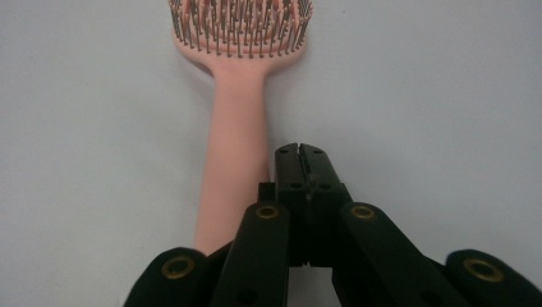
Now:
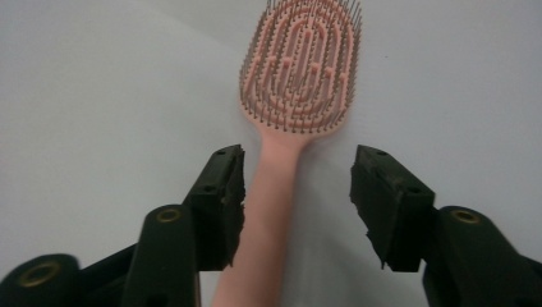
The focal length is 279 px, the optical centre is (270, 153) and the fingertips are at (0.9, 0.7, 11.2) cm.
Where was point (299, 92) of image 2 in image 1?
[247, 20]
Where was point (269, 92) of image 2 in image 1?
[210, 24]
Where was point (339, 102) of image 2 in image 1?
[295, 27]
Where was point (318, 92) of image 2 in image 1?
[269, 18]
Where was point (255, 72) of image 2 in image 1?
[188, 6]
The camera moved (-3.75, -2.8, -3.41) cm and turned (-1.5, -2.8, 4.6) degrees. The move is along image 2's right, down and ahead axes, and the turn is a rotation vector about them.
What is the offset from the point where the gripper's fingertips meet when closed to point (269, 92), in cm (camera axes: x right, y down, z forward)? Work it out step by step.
In image 1: (210, 24)
Lens distortion: small
With the camera's turn undone = (210, 24) rotated by (1.5, 2.8, -4.6) degrees = (213, 21)
Shift in y = 21 - 92 = -71 px
Pixels from centre = 21 - 153 = -132 px
Depth = (focal length · move down - pixels from centre · move ahead) / shift = (279 · (-2.8) - (-132) · (-3.41)) / (-71) = (-781.2 - 450.12) / (-71) = -1231.32 / (-71) = 17.3 cm
Right of the camera = (x - centre x) · depth / focal length = (269 - 270) · 17.3 / 279 = -0.1 cm
Down from the camera = (y - centre y) · depth / focal length = (92 - 153) · 17.3 / 279 = -3.8 cm
Offset = (right, down, depth) - fingertips = (-0.1, -3.8, 17.3) - (0.9, 0.7, 11.2) = (-1.0, -4.5, 6.1) cm
Between the fingers? no
